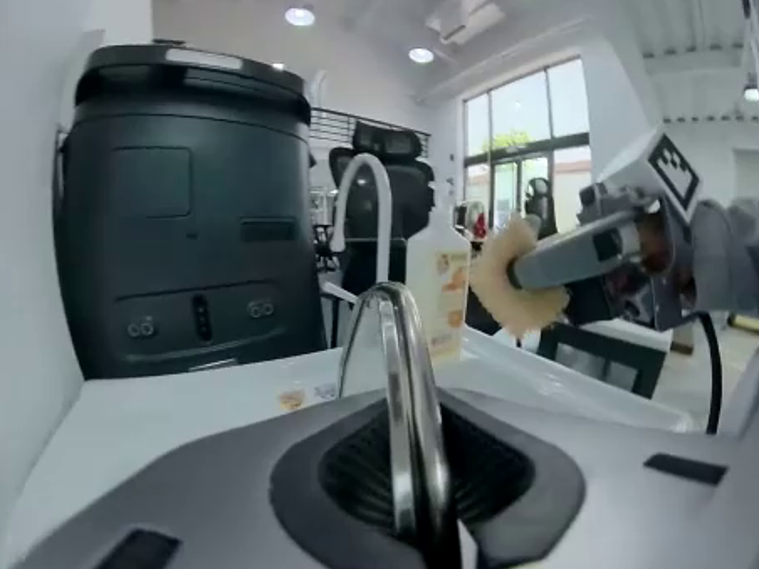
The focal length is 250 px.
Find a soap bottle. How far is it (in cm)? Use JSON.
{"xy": [439, 254], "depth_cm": 38.9}
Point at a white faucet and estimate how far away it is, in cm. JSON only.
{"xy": [360, 160], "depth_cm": 39.4}
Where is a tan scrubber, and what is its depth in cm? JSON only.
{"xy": [518, 309], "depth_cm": 17.4}
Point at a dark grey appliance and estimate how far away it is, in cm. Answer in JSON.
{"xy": [185, 244], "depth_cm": 35.6}
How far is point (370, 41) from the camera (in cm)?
497.3
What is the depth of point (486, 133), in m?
5.871
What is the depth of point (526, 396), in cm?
34.9
